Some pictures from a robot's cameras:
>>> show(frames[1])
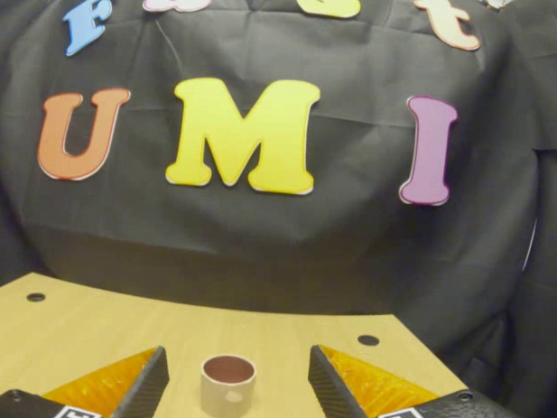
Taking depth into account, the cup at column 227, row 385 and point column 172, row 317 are 36 cm apart.
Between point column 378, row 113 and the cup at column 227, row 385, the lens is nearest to the cup at column 227, row 385.
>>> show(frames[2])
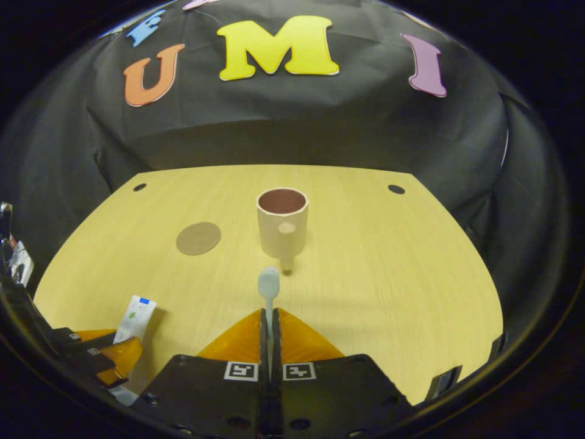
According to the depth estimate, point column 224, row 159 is 61 cm from the camera.
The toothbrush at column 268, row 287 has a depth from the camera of 14 cm.
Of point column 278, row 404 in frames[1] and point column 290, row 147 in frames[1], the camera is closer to point column 278, row 404 in frames[1].
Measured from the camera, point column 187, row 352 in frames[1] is 48 cm away.
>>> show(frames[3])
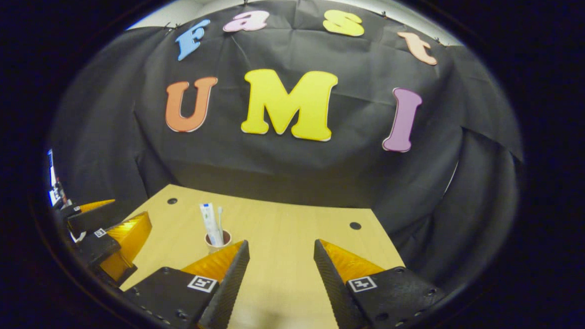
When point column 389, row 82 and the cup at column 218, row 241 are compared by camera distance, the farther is point column 389, row 82.
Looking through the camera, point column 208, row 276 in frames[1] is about 68 cm away.
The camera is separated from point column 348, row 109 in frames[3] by 56 cm.
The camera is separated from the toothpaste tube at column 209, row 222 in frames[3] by 33 cm.
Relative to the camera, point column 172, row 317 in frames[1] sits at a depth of 61 cm.
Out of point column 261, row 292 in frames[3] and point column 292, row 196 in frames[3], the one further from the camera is point column 292, row 196 in frames[3].
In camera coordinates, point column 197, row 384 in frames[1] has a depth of 39 cm.
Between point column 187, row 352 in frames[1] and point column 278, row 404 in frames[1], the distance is 22 cm.
